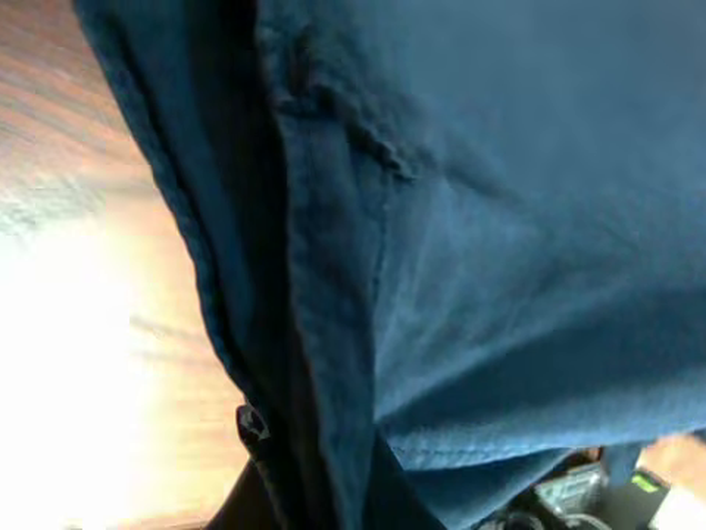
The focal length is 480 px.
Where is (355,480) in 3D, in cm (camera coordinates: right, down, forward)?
(0.0, 3.0, 6.7)

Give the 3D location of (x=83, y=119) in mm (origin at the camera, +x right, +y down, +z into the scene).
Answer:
(-96, -51, 162)

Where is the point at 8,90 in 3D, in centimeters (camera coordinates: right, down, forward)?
(-11.2, -5.7, 14.7)

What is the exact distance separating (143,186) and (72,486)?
0.148 m

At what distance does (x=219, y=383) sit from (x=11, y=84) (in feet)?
0.522

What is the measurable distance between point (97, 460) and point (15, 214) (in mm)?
124

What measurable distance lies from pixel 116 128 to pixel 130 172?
0.017 metres

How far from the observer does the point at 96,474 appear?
220mm

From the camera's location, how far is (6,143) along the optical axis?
152 mm

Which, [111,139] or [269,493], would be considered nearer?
[269,493]

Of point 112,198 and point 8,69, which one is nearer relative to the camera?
point 8,69

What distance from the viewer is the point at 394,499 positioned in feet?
0.207

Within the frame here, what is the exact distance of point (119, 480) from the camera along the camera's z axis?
0.229 metres

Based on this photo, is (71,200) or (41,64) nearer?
(41,64)

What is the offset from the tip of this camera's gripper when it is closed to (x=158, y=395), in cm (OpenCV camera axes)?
(-8.6, 2.9, 12.9)

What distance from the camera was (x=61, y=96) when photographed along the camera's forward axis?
0.156 metres

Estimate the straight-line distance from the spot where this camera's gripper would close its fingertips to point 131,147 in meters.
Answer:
0.136

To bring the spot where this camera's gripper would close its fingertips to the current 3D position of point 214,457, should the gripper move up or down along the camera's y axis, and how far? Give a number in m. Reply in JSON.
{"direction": "down", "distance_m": 0.073}

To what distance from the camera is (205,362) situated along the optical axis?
0.763ft

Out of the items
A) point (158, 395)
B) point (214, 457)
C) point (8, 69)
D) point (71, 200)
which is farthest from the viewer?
point (214, 457)

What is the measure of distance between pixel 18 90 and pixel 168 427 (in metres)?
0.165

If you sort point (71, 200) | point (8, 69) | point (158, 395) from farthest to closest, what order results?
point (158, 395) → point (71, 200) → point (8, 69)

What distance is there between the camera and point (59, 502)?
214 mm

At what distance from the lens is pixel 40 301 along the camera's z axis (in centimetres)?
17.6

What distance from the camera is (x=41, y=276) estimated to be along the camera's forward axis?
173mm

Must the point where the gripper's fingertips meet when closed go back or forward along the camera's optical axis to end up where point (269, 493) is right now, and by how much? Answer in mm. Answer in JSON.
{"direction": "back", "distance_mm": 32}

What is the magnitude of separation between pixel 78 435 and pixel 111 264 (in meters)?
0.084
